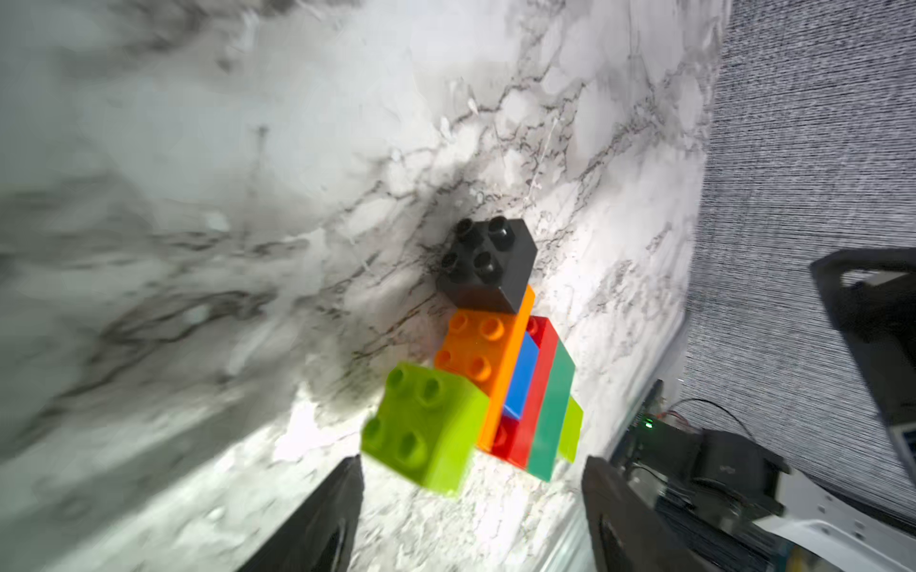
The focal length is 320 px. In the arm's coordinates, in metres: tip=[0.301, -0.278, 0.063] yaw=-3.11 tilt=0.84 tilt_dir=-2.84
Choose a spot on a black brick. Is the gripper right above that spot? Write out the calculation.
Black brick: at (487, 262)
Where the gripper would land: (377, 401)
Offset right in the image ≈ 0.026 m
Offset up in the image ≈ 0.053 m
Image right, in the arm's axes = (cos(yaw), sin(yaw)) = (cos(-3.11), sin(-3.11)) = (-1.000, -0.032)
Image up, in the arm's axes = (-sin(yaw), cos(yaw)) = (0.032, -1.000)
Move = offset right · image right + offset up · image up = 0.026 · (-1.000, -0.032) + 0.053 · (0.032, -1.000) = (-0.024, -0.054) m
Goal = tip + move = (0.301, -0.278) + (-0.024, -0.054) = (0.277, -0.332) m
Length of the move = √((-0.024)² + (-0.054)²) = 0.059 m
Lined up (within 0.02 m)? 0.059 ≥ 0.02, so no
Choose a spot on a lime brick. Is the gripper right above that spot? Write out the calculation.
Lime brick: at (426, 426)
Where the gripper would land: (377, 401)
Offset right in the image ≈ -0.011 m (measured in the arm's xy plane; from this camera angle, the point appears right of the landing spot)
Offset up in the image ≈ 0.018 m (measured in the arm's xy plane; from this camera angle, the point appears below the landing spot)
Image right, in the arm's axes = (cos(yaw), sin(yaw)) = (cos(-3.11), sin(-3.11)) = (-1.000, -0.032)
Image up, in the arm's axes = (-sin(yaw), cos(yaw)) = (0.032, -1.000)
Move = offset right · image right + offset up · image up = -0.011 · (-1.000, -0.032) + 0.018 · (0.032, -1.000) = (0.012, -0.018) m
Goal = tip + move = (0.301, -0.278) + (0.012, -0.018) = (0.313, -0.296) m
Length of the move = √(0.012² + (-0.018)²) = 0.022 m
Lined up (within 0.02 m)? 0.022 ≥ 0.02, so no
